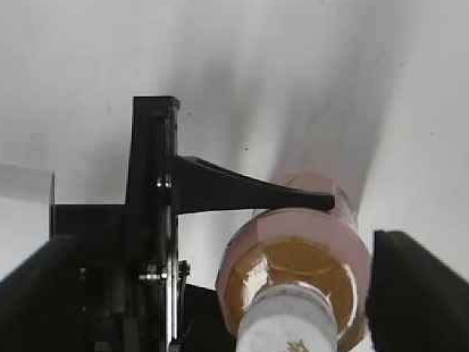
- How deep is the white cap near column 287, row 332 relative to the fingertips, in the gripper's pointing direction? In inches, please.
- Roughly 1.0 in ahead of the tips.
